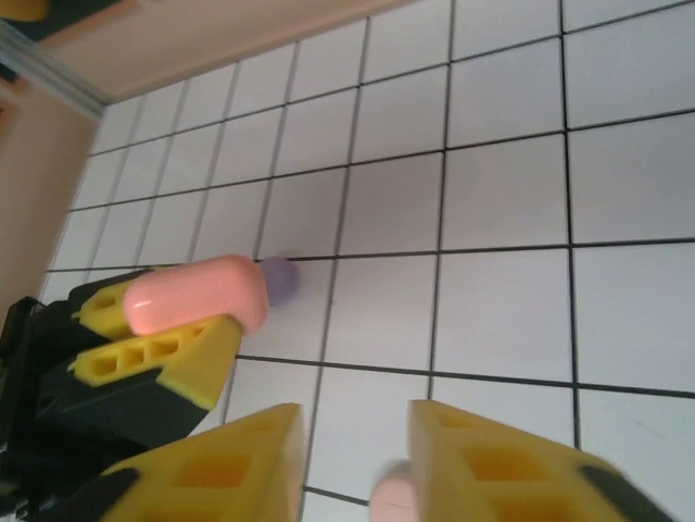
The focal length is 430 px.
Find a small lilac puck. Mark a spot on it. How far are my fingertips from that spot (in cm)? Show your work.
Where the fingertips would meet: at (356, 424), depth ≈ 9.3 cm
Small lilac puck: at (280, 274), depth ≈ 41.1 cm
Forward = object depth - fingertip depth = 41.1 - 9.3 = 31.8 cm
Right of the fingertips ≈ -6.6 cm
Down from the fingertips ≈ -2.6 cm
Distance = √(forward² + right² + down²) = √(31.8² + (-6.6)² + (-2.6)²) = 32.6 cm
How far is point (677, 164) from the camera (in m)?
0.301
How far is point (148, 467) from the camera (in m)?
0.064
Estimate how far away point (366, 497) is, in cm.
32.5
